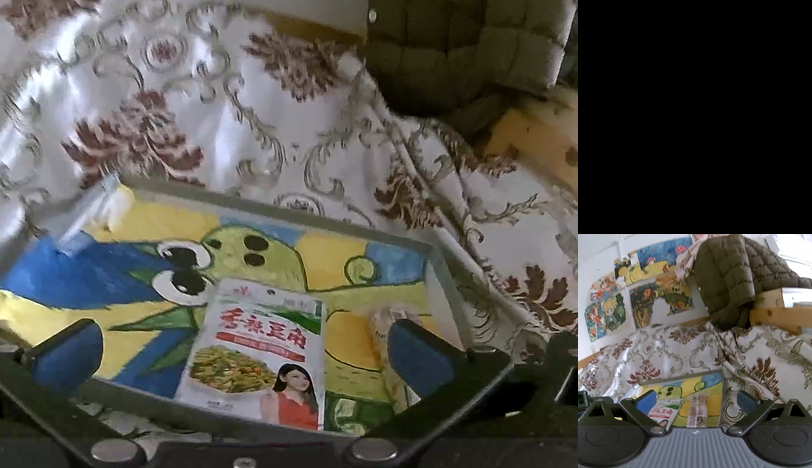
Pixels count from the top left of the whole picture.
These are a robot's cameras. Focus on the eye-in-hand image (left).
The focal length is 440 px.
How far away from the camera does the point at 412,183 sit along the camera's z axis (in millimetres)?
555

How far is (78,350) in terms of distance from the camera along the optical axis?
0.353 feet

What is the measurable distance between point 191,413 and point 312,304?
0.17m

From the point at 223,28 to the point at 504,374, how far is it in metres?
0.64

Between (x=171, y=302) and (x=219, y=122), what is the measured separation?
26.5 centimetres

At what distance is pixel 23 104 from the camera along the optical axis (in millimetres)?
397

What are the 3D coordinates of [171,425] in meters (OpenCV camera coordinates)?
(-0.067, 0.113, 0.235)

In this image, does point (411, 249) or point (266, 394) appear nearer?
point (266, 394)

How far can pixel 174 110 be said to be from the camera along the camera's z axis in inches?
19.94

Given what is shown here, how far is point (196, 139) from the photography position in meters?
0.50

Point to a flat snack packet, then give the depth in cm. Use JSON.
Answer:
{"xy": [261, 353], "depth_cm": 30.9}

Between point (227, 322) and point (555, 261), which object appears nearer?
point (227, 322)

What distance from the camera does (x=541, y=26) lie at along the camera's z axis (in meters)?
0.52

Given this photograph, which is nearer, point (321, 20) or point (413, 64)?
point (413, 64)

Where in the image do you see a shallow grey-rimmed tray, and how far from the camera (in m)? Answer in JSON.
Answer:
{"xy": [282, 212], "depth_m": 0.450}

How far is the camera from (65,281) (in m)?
0.31

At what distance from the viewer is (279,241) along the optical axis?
438mm

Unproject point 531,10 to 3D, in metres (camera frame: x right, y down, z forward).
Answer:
(0.369, -0.323, 0.524)

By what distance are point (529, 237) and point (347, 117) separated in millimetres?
317
